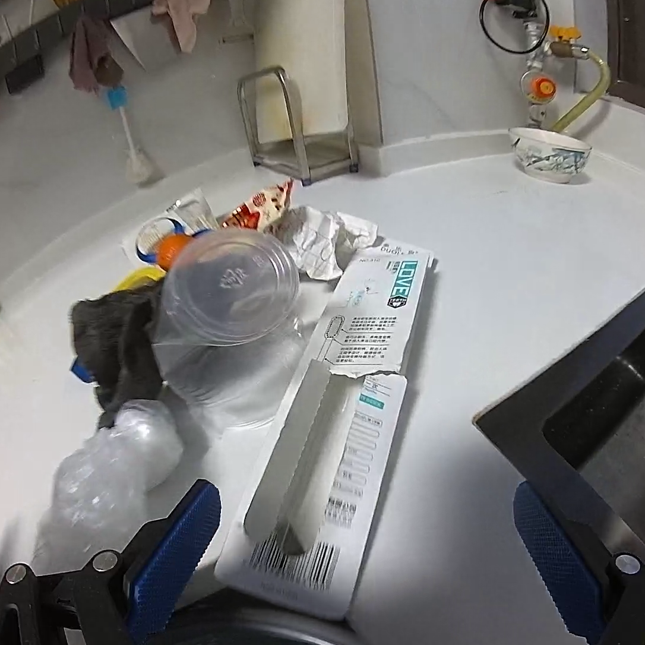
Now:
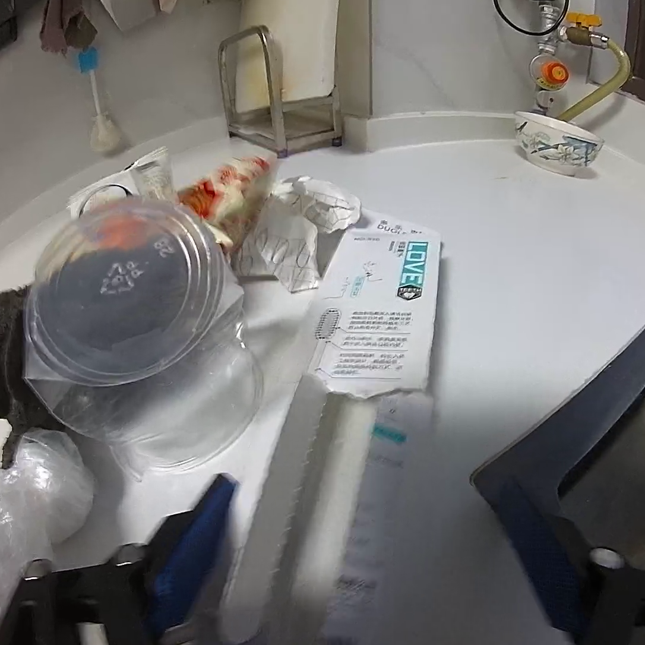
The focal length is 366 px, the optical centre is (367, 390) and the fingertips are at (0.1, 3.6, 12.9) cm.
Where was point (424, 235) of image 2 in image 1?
[417, 254]
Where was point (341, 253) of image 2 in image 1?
[349, 272]
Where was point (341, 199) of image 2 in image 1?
[358, 226]
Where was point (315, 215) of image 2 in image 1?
[334, 238]
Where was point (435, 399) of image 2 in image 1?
[411, 378]
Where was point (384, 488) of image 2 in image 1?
[366, 438]
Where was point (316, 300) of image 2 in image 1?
[327, 309]
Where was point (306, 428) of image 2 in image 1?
[313, 399]
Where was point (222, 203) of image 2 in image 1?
[260, 220]
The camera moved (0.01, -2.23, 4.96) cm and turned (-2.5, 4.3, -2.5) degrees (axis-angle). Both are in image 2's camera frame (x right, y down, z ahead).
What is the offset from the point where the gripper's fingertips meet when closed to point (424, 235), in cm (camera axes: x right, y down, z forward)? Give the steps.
Same point in image 1: (417, 254)
Lens distortion: too large to triangulate
Depth by eye ≈ 20.5 cm
Right of the camera ≈ 3.5 cm
Down from the camera ≈ -9.4 cm
Offset = (right, down, depth) − fingertips = (3.5, -9.4, 20.5) − (0.1, 3.6, 12.9) = (3.4, -13.0, 7.6) cm
Between the fingers? no
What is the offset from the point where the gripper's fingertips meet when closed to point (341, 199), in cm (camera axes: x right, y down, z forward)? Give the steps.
Same point in image 1: (358, 226)
Lens distortion: too large to triangulate
Depth by eye ≈ 18.1 cm
Right of the camera ≈ -1.4 cm
Down from the camera ≈ -10.5 cm
Offset = (right, down, depth) − fingertips = (-1.4, -10.5, 18.1) − (0.1, 3.6, 12.9) = (-1.5, -14.1, 5.2) cm
Between the fingers? no
